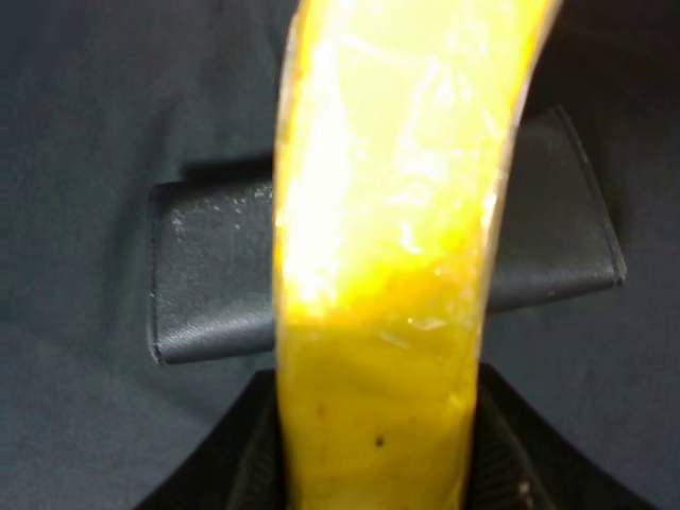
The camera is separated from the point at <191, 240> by 0.252 meters.
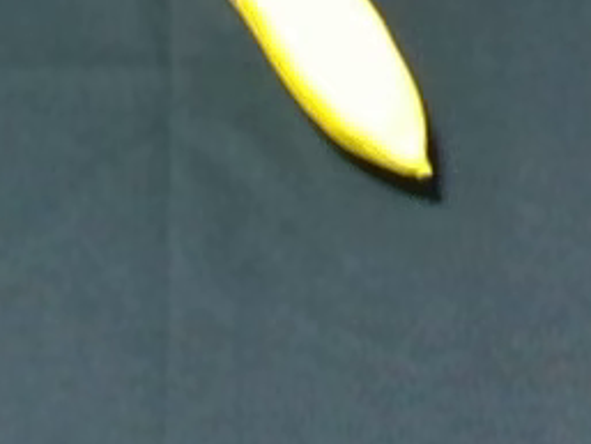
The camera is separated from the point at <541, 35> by 0.429 meters.
